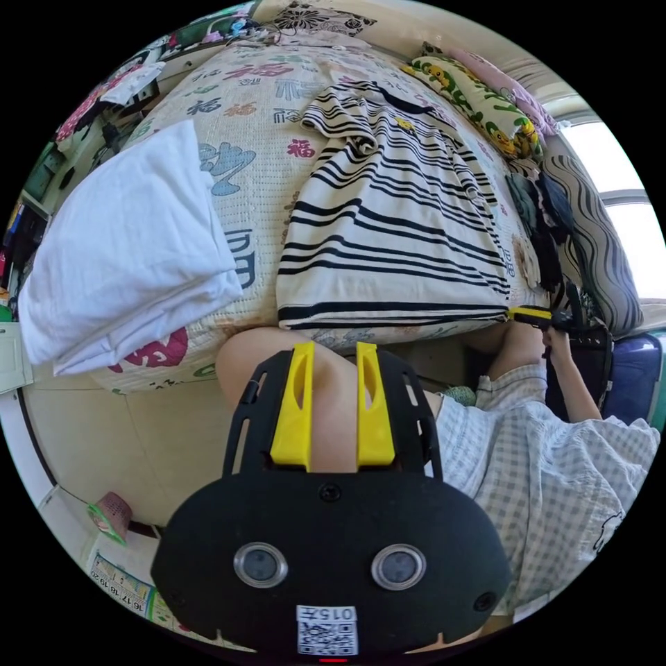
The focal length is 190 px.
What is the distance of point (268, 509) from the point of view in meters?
0.040

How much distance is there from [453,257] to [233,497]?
1.368 feet

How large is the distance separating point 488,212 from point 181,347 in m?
0.733

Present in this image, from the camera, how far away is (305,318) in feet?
0.734

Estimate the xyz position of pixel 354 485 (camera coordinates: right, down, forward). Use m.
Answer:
(0.005, 0.042, 0.048)

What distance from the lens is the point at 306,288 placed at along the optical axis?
0.223 meters

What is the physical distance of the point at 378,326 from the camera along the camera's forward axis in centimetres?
28.1

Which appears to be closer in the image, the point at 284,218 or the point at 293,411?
the point at 293,411

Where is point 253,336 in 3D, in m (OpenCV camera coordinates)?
(-0.088, -0.005, 0.198)

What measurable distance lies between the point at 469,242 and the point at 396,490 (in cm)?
46.5

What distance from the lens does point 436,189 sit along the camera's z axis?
11.92 inches

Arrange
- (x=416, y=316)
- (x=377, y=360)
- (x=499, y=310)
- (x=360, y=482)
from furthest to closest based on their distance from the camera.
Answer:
(x=499, y=310) → (x=416, y=316) → (x=377, y=360) → (x=360, y=482)

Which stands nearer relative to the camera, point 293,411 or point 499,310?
point 293,411

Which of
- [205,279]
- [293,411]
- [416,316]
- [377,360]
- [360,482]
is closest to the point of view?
[360,482]

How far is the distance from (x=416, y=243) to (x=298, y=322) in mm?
227

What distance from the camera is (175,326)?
17.1 centimetres

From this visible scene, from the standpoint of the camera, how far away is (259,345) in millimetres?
193

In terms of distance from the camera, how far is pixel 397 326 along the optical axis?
0.972ft

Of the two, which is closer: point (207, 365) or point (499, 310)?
point (207, 365)

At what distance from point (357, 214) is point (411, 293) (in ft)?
0.467

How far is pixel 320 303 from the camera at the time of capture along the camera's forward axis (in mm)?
229

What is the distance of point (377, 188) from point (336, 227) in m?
0.121

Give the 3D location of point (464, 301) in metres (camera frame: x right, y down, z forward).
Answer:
(0.251, -0.077, 0.328)
